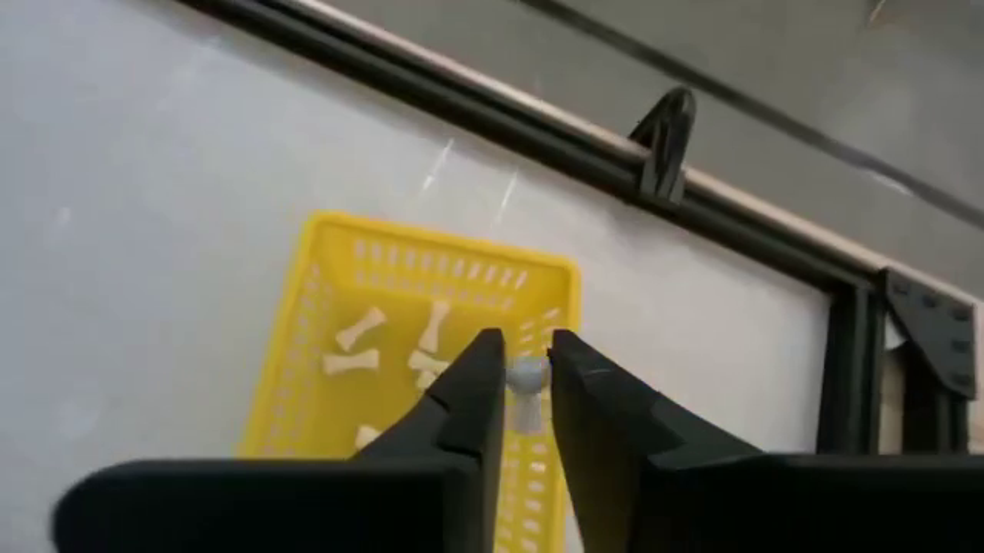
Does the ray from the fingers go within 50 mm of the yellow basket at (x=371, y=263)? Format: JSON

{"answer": false}

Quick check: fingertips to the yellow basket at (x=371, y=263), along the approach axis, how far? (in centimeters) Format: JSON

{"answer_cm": 11.1}

